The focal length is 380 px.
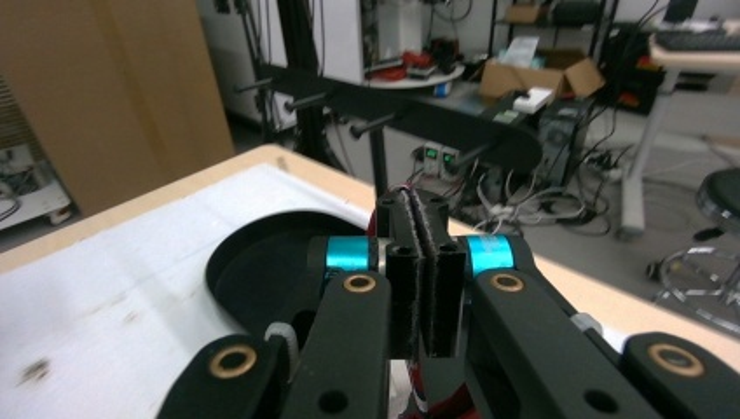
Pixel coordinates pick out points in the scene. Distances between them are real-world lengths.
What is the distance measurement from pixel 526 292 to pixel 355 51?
2.520 metres

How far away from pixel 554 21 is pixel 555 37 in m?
0.213

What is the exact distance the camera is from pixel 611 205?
62.28 inches

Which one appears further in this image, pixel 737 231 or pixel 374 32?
pixel 374 32

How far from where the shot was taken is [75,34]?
1.385 meters

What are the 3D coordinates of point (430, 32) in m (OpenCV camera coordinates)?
(0.531, -1.547, 3.311)

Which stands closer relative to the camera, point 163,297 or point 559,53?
point 163,297

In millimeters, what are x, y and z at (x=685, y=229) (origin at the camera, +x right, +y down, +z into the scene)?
(1198, 78, 1429)

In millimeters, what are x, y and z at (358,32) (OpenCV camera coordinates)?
(-67, -1090, 2334)

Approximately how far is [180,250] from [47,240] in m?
0.202

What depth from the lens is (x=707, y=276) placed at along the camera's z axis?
44.82 inches

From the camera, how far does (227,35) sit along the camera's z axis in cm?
205.0

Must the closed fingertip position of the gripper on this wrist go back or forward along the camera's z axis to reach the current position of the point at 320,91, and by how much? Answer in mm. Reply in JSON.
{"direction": "forward", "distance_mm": 171}

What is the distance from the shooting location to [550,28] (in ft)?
9.081

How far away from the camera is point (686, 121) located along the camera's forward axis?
145.1 cm

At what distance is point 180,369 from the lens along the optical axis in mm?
304

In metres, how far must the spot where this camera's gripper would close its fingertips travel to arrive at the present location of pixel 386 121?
0.139

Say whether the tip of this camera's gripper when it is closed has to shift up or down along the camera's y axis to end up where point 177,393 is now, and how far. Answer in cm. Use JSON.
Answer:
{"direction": "down", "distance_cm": 1.7}

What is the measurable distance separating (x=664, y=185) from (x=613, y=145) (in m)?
0.433

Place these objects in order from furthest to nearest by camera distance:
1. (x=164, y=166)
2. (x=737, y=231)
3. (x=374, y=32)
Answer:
1. (x=374, y=32)
2. (x=164, y=166)
3. (x=737, y=231)

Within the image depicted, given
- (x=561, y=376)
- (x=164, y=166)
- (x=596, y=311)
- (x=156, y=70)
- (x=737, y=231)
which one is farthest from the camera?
(x=164, y=166)

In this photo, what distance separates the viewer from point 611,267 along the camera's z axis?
1.282 meters

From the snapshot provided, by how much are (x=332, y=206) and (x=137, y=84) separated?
1522mm

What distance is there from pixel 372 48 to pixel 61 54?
204.8 cm

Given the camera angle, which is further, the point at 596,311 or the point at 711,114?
the point at 711,114

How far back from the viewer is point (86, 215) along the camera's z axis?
1.622 m

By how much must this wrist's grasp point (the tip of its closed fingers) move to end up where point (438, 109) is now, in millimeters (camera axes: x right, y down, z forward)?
(31, -64, 104)
